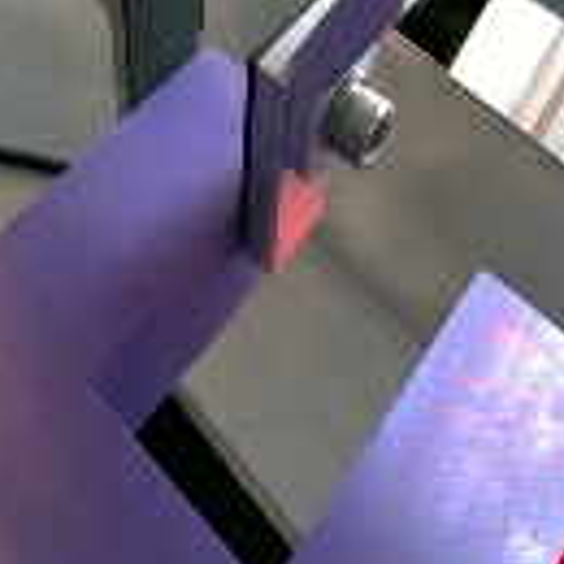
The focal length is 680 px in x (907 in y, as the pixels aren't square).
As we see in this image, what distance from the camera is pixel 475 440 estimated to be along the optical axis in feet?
0.543

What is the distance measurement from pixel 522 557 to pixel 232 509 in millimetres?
63

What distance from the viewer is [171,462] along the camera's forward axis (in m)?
0.150

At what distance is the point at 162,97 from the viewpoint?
8.26 inches

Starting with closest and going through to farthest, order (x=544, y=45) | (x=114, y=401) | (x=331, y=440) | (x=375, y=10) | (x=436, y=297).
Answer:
1. (x=375, y=10)
2. (x=114, y=401)
3. (x=331, y=440)
4. (x=436, y=297)
5. (x=544, y=45)

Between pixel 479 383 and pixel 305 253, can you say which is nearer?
pixel 479 383

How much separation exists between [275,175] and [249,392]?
14.5cm

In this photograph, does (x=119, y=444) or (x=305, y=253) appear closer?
(x=119, y=444)

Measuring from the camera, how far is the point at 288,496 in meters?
0.264

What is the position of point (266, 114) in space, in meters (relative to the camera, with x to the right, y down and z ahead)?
(-0.004, -0.030, 0.166)

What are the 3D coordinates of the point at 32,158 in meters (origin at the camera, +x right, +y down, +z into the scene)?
(-0.126, -0.047, 0.330)

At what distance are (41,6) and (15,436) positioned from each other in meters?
0.252

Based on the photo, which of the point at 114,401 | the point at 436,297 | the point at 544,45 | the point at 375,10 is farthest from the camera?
the point at 544,45

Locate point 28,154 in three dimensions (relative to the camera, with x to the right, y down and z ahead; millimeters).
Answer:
(-127, -48, 326)

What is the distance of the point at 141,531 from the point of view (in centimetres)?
14.3

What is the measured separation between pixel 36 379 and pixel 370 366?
1.045 ft

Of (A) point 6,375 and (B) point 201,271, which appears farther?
(B) point 201,271

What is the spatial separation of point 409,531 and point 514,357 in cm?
4.8

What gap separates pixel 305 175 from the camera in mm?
177

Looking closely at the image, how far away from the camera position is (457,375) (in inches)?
6.86

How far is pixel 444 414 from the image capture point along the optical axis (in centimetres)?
16.8

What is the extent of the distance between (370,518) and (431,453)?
0.066 ft

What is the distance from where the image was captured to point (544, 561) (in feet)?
0.504
